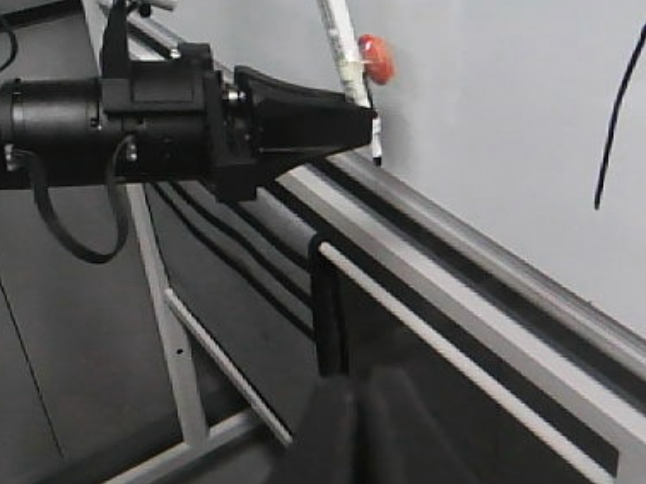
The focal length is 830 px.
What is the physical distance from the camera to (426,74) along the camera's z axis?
449 mm

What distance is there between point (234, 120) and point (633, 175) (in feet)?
0.621

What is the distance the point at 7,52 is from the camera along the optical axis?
92.4cm

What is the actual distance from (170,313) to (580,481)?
2.572 ft

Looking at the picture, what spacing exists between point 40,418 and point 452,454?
1.219 m

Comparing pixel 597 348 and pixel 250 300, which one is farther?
pixel 250 300

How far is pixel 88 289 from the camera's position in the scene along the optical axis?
113.2cm

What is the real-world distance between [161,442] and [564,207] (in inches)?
42.50

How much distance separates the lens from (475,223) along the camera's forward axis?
1.509 feet

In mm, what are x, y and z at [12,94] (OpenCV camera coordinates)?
(-144, -69, 398)

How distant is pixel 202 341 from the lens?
105.7cm

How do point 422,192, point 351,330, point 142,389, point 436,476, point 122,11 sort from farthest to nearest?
point 142,389
point 351,330
point 422,192
point 122,11
point 436,476

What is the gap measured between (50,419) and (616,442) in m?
0.977

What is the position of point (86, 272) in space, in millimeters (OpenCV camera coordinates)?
(-308, 39, 1115)

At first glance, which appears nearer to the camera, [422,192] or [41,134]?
[41,134]

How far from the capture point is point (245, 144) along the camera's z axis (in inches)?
16.11

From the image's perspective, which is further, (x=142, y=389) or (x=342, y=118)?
(x=142, y=389)

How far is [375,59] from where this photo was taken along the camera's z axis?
450 mm

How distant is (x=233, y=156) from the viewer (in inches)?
14.90

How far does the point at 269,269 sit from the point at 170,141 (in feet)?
1.150

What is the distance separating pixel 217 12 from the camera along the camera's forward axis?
64.5 cm

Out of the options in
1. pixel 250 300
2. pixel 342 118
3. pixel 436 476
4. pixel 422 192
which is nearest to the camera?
pixel 436 476

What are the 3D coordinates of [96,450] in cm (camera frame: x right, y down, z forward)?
(-33.9, 31.2, 130.0)
